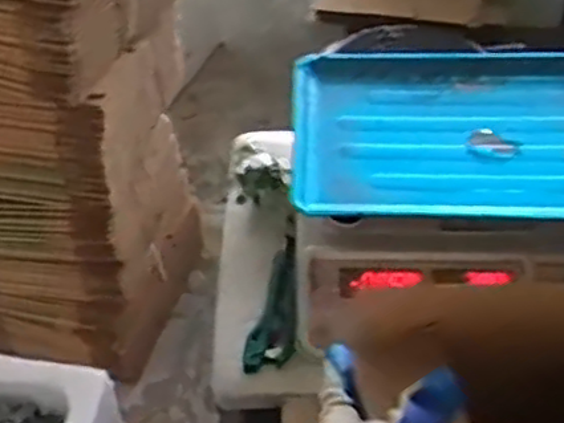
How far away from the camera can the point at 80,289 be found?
100.0 cm

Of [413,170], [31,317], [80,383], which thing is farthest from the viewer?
[31,317]

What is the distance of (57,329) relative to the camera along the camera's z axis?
1087 mm

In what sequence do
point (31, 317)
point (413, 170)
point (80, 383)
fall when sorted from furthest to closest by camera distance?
point (31, 317), point (413, 170), point (80, 383)

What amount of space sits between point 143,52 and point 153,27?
14.7 cm

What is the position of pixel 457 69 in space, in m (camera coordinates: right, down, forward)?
(0.191, -0.156, 0.930)

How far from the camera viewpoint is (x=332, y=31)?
183.9 centimetres

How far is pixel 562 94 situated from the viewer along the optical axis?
926mm

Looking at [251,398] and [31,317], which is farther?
[31,317]

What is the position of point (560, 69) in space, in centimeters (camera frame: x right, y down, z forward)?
(30.9, -15.8, 95.3)

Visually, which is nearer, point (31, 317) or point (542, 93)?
point (542, 93)

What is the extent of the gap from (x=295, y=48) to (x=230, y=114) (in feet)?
0.704

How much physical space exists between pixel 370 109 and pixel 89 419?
42.4 cm

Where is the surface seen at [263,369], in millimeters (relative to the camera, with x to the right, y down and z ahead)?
(-17, 144, 750)

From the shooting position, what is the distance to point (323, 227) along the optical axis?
2.562 ft

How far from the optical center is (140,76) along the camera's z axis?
91.5 centimetres

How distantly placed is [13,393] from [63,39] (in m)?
0.329

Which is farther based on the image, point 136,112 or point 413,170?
point 136,112

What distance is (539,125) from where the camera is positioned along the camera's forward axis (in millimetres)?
863

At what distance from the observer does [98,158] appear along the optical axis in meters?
0.852

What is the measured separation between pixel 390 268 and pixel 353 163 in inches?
4.97

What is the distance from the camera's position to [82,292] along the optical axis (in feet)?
3.283

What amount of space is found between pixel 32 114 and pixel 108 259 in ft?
0.698
